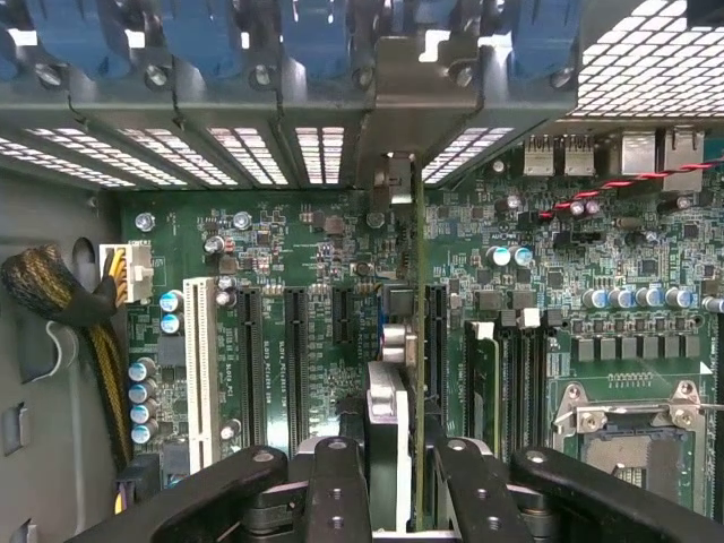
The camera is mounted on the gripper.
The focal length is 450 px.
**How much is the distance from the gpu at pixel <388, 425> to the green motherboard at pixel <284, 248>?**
0.104 m

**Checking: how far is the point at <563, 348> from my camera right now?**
0.209 m

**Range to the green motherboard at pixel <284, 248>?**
0.198 m

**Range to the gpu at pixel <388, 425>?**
0.118 m

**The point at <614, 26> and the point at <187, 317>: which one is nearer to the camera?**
the point at <614, 26>

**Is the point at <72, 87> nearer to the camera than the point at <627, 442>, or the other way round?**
the point at <72, 87>

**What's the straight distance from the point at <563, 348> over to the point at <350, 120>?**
0.162 m

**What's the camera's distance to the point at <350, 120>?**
0.100 m

